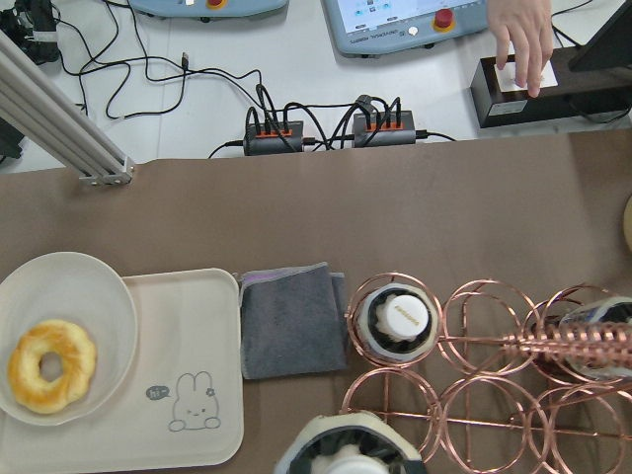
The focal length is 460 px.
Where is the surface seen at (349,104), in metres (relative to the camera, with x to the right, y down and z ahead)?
(0.050, -0.206, 0.716)

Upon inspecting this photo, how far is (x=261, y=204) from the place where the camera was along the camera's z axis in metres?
0.596

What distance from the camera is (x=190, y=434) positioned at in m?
0.514

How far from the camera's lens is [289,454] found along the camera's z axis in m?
0.197

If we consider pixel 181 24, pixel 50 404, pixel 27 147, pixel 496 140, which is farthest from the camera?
pixel 181 24

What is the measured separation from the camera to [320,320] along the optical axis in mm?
533

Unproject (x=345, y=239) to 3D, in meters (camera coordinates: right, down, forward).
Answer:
(0.035, 0.005, 0.571)

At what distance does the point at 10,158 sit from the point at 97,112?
166 mm

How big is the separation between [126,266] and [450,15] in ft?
2.022

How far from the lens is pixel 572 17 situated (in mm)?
772

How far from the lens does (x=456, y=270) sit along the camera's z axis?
21.52 inches

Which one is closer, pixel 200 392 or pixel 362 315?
pixel 362 315

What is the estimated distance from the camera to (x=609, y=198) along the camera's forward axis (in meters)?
0.557

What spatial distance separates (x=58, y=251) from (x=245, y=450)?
353 mm

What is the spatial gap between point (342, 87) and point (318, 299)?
393 millimetres

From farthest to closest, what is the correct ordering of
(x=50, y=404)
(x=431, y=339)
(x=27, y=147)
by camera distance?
1. (x=27, y=147)
2. (x=50, y=404)
3. (x=431, y=339)

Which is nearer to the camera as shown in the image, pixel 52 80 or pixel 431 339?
pixel 431 339

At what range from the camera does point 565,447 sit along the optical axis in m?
0.477

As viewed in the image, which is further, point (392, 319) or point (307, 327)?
point (307, 327)

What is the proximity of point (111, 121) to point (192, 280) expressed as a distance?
39.0cm

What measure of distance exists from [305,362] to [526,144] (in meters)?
0.393

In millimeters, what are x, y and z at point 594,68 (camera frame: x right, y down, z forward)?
(352, -212, 577)

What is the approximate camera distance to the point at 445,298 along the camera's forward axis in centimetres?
53.9
